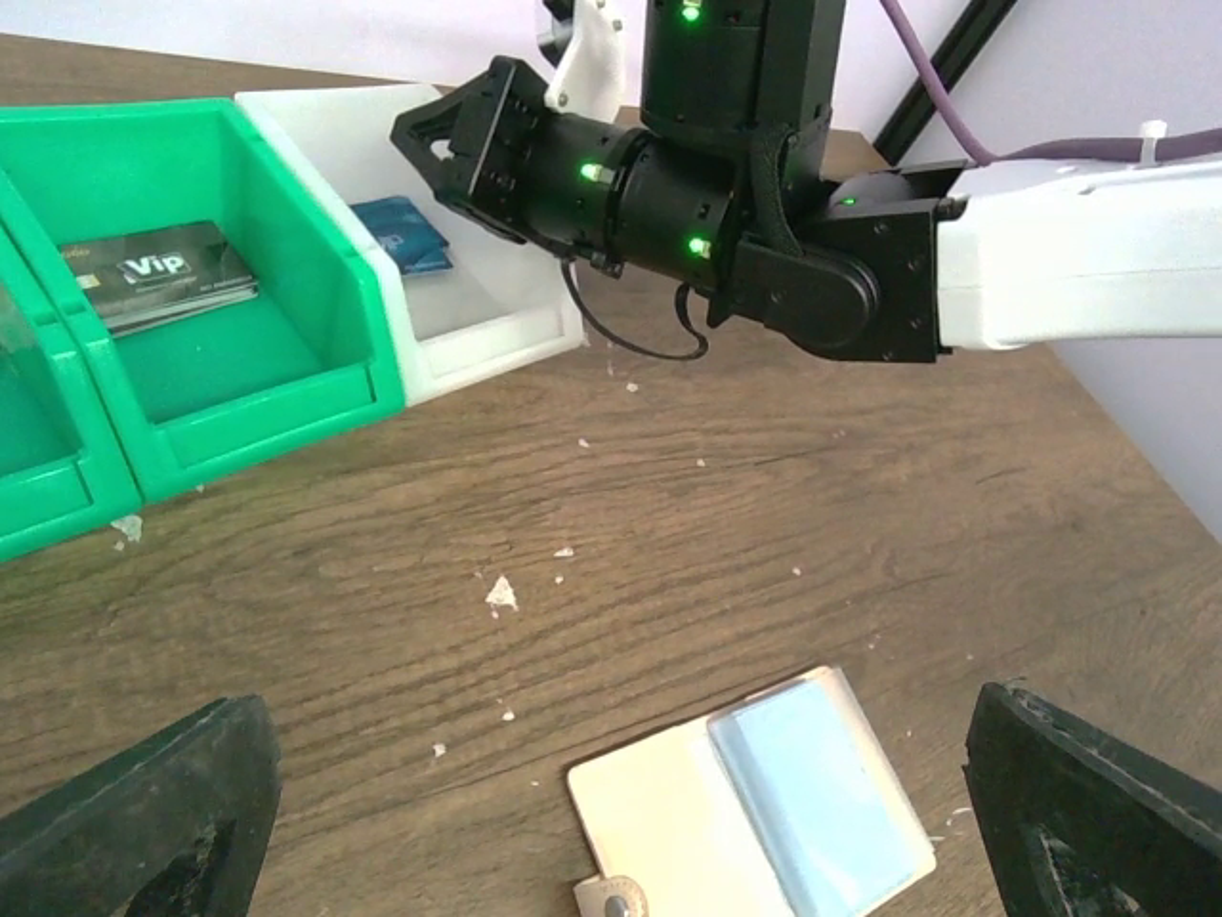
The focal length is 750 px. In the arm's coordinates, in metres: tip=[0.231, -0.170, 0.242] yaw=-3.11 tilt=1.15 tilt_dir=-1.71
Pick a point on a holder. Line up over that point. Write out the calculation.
Holder: at (669, 822)
Where the gripper would land: below the image
Error right in the image ≈ 0.106 m
Error up in the image ≈ 0.051 m
Image right, in the arm's axes = (cos(yaw), sin(yaw)) = (cos(-3.11), sin(-3.11)) = (-1.000, -0.032)
Image up, in the arm's axes = (-sin(yaw), cos(yaw)) = (0.032, -1.000)
Move = error right * image right + error up * image up = 0.106 * (-1.000, -0.032) + 0.051 * (0.032, -1.000) = (-0.104, -0.054) m
New position = tip + move = (0.231, -0.170) + (-0.104, -0.054) = (0.127, -0.224) m
Distance to move = sqrt((-0.104)^2 + (-0.054)^2) = 0.117 m
Lined up to begin with (within 0.02 m)? 0.117 >= 0.02, so no
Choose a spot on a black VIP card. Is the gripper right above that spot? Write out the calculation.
Black VIP card: at (153, 277)
Where the gripper would land: below the image
Error right in the image ≈ -0.174 m
Error up in the image ≈ 0.283 m
Image right, in the arm's axes = (cos(yaw), sin(yaw)) = (cos(-3.11), sin(-3.11)) = (-1.000, -0.032)
Image up, in the arm's axes = (-sin(yaw), cos(yaw)) = (0.032, -1.000)
Move = error right * image right + error up * image up = -0.174 * (-1.000, -0.032) + 0.283 * (0.032, -1.000) = (0.183, -0.277) m
New position = tip + move = (0.231, -0.170) + (0.183, -0.277) = (0.414, -0.447) m
Distance to move = sqrt(0.183^2 + (-0.277)^2) = 0.332 m
Lined up (within 0.02 m)? 0.332 >= 0.02, so no
